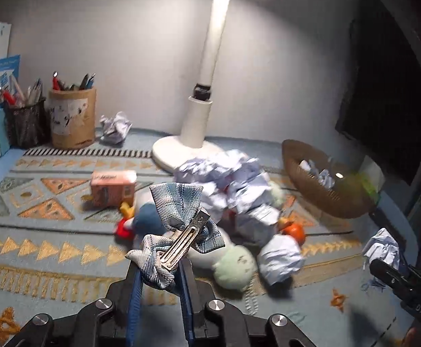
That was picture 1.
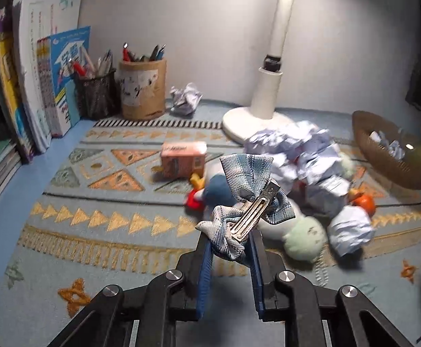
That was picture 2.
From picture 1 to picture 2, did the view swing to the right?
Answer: no
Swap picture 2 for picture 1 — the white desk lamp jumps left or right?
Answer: left
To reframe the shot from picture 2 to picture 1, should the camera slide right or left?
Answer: right
